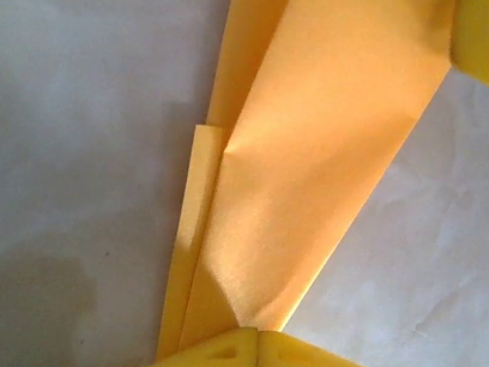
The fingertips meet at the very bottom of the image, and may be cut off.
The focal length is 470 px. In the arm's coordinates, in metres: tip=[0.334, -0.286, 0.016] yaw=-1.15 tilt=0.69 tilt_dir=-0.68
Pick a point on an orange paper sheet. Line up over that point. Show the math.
Orange paper sheet: pixel (321, 106)
Where the gripper would land: (249, 349)
Gap right in the picture: about 0.009 m
Gap up in the picture: about 0.049 m
Picture right, in the arm's axes = (cos(yaw), sin(yaw)) = (cos(-1.15), sin(-1.15)) = (0.408, -0.913)
Picture up, in the arm's axes = (-sin(yaw), cos(yaw)) = (0.913, 0.408)
Move = gap right * picture right + gap up * picture up = 0.009 * (0.408, -0.913) + 0.049 * (0.913, 0.408) = (0.048, 0.012) m
New position = tip + move = (0.334, -0.286) + (0.048, 0.012) = (0.382, -0.274) m
Distance to move = sqrt(0.048^2 + 0.012^2) = 0.049 m
Already lined up (within 0.02 m)? 0.049 >= 0.02, so no
